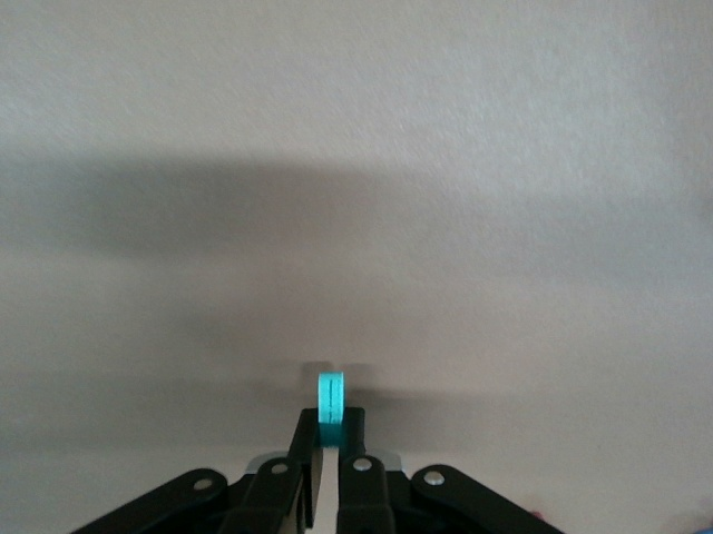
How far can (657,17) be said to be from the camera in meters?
0.137

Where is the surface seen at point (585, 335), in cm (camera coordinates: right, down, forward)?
(8.6, 2.4, 16.4)

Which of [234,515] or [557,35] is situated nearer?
[234,515]

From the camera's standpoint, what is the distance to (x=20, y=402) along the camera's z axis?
16.1cm

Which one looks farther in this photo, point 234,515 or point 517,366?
point 517,366

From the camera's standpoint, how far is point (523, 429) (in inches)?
6.80

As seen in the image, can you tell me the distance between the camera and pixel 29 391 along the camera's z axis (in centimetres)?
16.0

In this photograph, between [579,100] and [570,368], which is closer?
[579,100]

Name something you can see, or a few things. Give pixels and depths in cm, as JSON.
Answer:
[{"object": "teal letter", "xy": [331, 397], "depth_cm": 14.9}]

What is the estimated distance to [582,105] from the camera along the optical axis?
0.143m

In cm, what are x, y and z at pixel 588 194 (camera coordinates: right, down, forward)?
(8.0, -2.7, 15.0)

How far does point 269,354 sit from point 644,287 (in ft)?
0.466

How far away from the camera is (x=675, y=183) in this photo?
150 mm

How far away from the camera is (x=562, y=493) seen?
0.181 m

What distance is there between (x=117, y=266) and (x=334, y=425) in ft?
0.308

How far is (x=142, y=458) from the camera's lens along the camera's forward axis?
0.169 m

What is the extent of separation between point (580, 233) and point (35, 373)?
0.206 m
